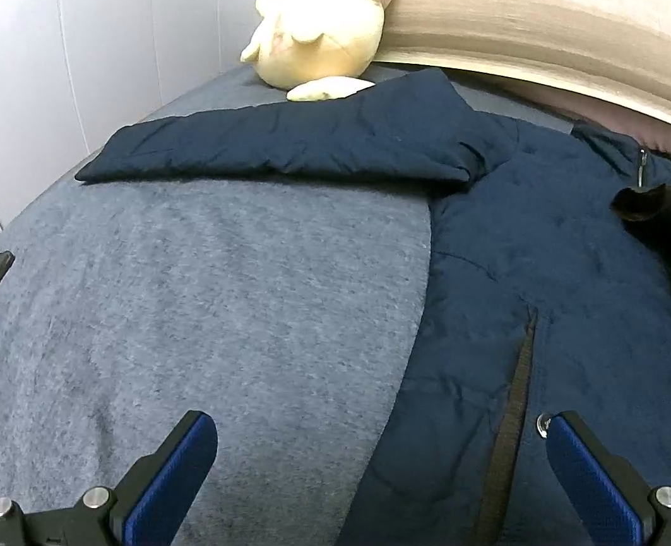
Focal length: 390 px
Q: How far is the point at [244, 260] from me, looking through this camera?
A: 0.252 m.
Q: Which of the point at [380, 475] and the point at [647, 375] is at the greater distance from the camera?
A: The point at [647, 375].
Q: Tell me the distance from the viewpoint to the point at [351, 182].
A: 0.320 m.
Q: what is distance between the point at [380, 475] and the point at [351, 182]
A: 0.237 m.
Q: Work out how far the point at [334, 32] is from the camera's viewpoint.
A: 0.424 m.
